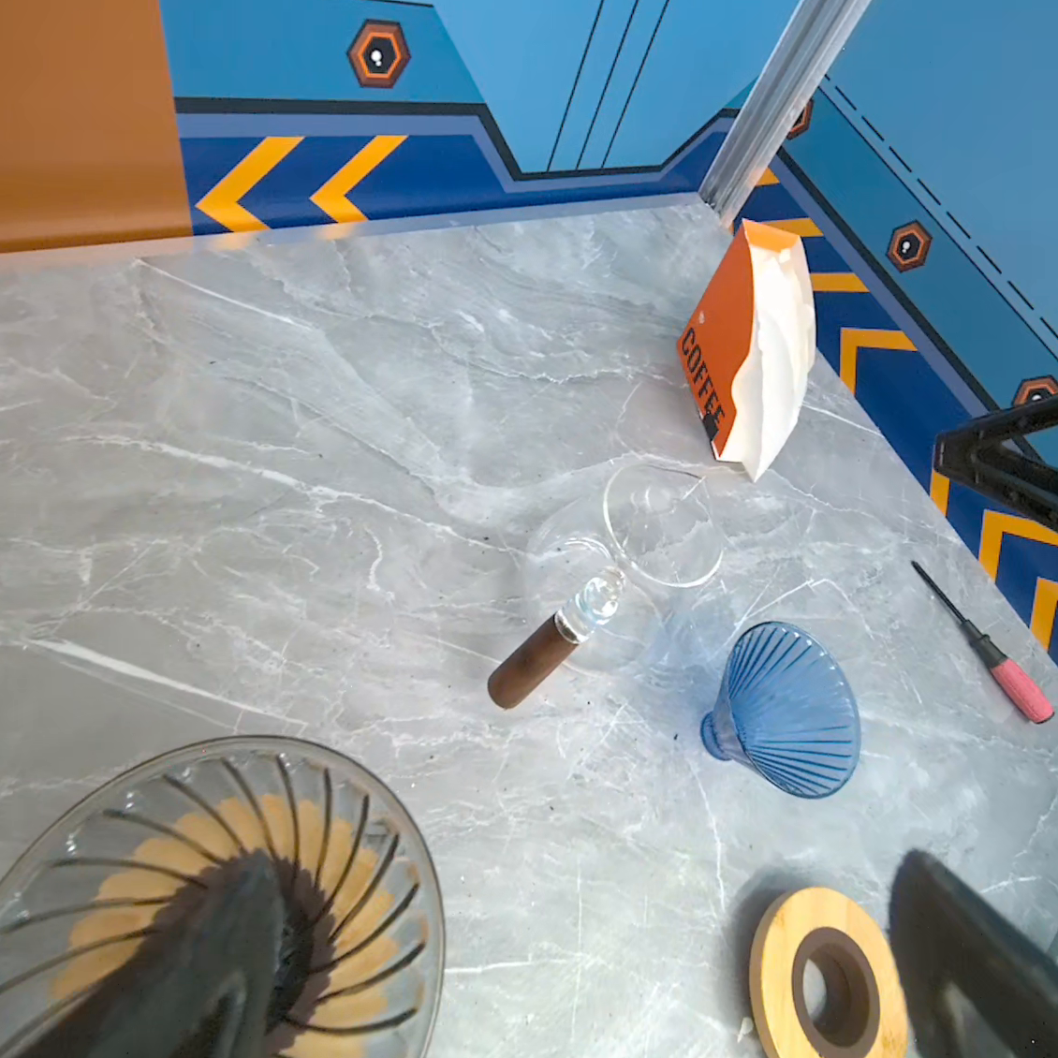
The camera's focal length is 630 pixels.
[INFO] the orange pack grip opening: 4.5 in.
